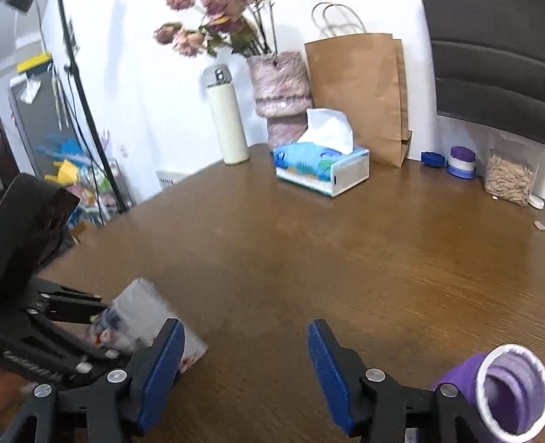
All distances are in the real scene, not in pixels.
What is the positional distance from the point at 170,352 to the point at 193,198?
41.2cm

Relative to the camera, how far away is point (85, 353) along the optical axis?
110 mm

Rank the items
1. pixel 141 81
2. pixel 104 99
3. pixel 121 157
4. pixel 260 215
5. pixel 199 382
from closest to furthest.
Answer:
pixel 199 382 → pixel 260 215 → pixel 141 81 → pixel 104 99 → pixel 121 157

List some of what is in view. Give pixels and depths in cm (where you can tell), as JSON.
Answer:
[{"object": "small purple jar", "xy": [462, 161], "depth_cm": 40.6}, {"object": "purple cup", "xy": [508, 398]}, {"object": "brown table", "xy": [338, 254], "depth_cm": 28.1}, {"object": "tissue box", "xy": [320, 167], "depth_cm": 38.3}, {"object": "paper bag", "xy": [359, 93], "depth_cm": 46.3}, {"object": "seed jar", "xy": [510, 175]}]

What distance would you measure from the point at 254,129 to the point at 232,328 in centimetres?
66.4

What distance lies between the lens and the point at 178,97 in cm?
89.5

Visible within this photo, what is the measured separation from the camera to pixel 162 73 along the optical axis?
34.35 inches

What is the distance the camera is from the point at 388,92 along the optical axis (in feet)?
1.41

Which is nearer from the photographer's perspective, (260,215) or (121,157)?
(260,215)

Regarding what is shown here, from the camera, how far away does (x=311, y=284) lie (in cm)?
24.8

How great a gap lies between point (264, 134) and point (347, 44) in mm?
378

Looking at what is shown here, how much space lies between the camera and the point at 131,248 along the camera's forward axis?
358mm

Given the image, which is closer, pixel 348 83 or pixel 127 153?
pixel 348 83

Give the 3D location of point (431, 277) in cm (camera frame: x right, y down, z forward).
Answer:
(16.0, 5.0, 22.9)

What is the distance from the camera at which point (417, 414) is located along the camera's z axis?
0.184 ft

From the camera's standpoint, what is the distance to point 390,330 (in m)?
0.19

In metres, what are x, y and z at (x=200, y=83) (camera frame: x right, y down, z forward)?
(-0.227, -0.472, 0.792)

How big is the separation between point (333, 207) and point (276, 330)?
21.1 cm
